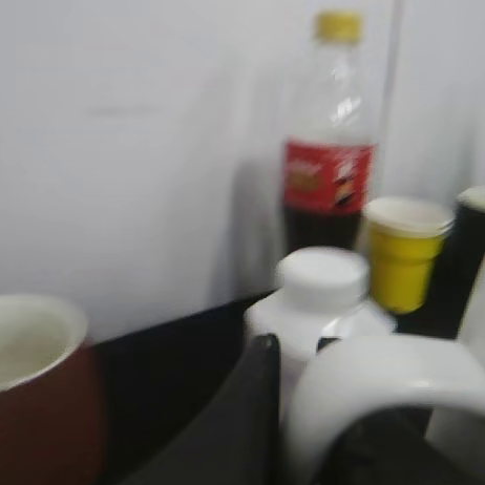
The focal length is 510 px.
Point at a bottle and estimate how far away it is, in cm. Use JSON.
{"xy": [330, 149], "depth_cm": 33.3}
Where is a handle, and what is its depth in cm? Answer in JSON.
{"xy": [364, 375], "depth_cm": 7.5}
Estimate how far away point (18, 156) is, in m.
0.297
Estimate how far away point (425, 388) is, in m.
0.075
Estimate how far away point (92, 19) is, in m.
0.302
